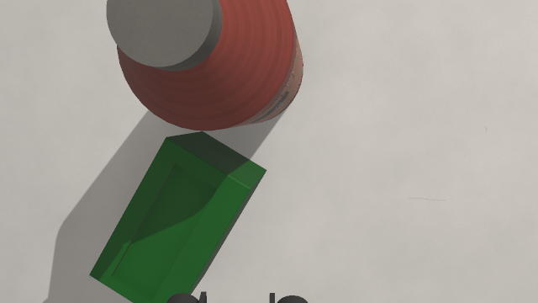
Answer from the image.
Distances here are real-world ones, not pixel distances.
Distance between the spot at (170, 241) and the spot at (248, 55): 116 mm
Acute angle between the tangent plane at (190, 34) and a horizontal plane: 0°
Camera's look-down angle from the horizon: 82°
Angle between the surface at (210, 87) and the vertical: 33°
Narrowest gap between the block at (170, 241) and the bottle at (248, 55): 14 mm
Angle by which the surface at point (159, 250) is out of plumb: 90°
